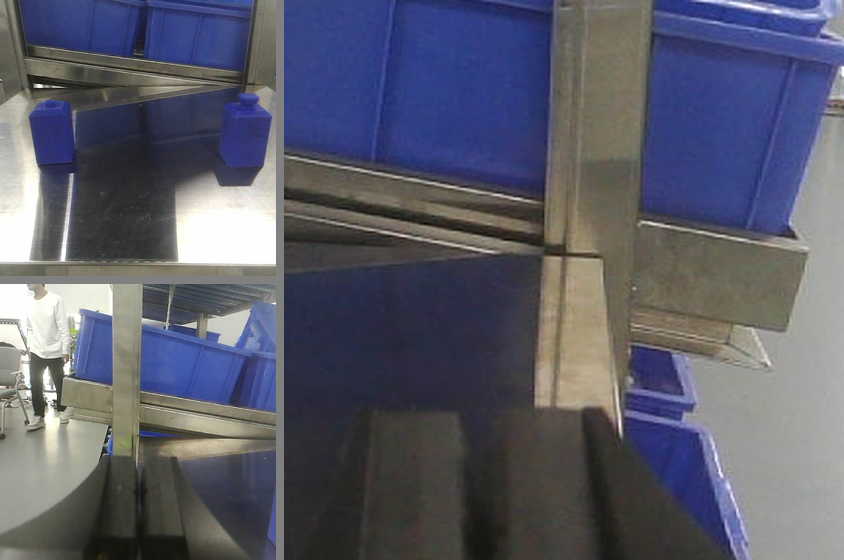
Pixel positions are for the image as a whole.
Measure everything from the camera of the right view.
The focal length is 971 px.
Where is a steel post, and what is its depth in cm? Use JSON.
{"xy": [609, 10], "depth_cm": 64.2}
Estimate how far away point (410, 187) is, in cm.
73.1
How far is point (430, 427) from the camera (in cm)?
10.9
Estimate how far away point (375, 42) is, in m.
0.725
